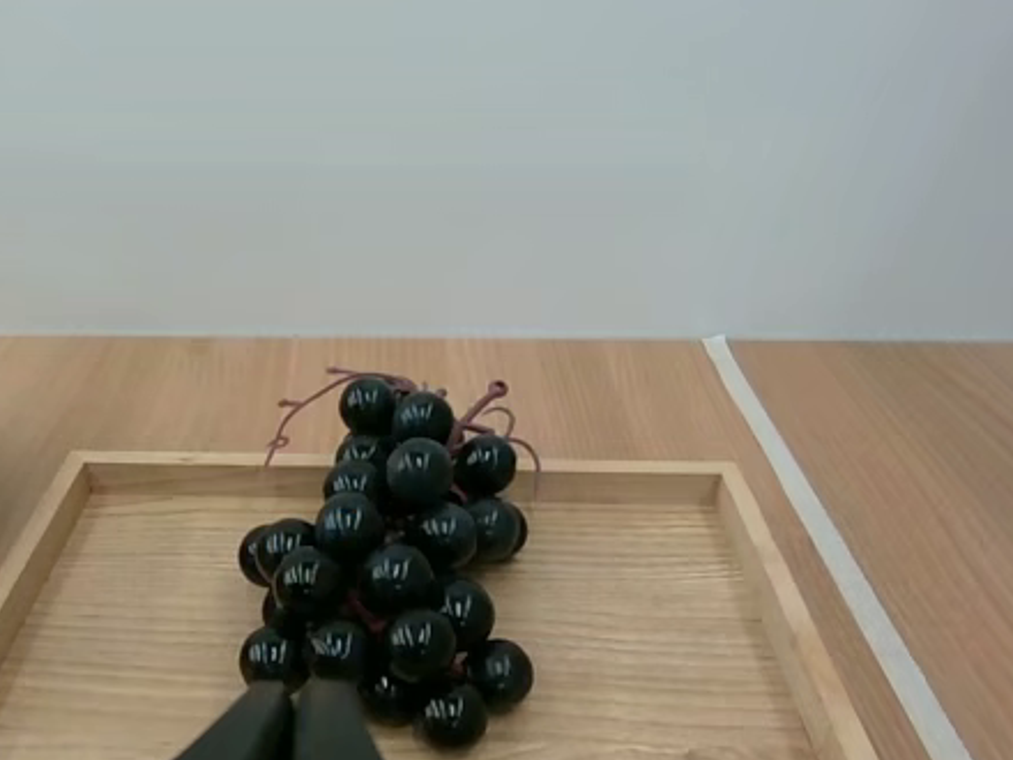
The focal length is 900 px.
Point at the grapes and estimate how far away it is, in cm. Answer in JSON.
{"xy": [392, 565], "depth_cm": 25.0}
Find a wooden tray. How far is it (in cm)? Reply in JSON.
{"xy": [671, 680], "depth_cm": 27.3}
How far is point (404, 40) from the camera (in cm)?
39.2
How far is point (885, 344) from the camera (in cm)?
46.8
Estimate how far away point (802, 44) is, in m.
0.388
